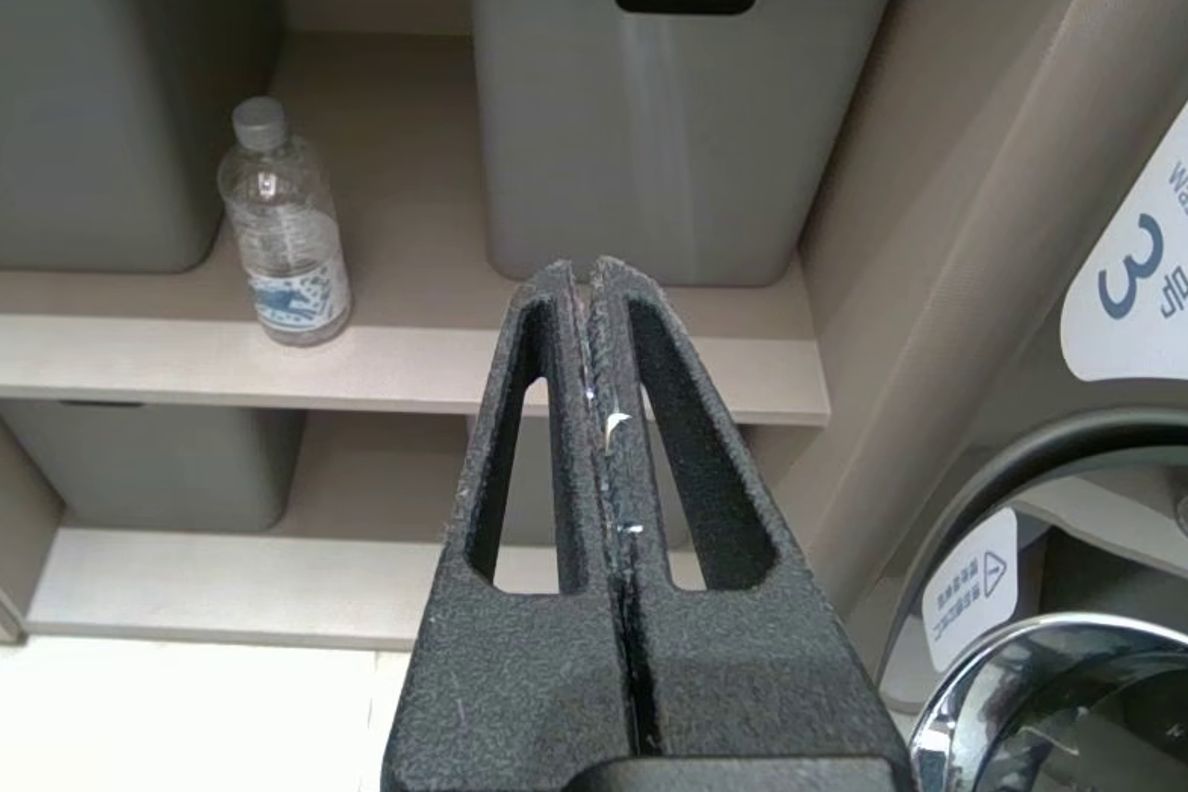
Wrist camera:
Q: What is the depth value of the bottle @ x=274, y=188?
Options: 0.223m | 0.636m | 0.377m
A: 0.636m
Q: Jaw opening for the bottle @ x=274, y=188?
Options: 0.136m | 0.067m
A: 0.067m
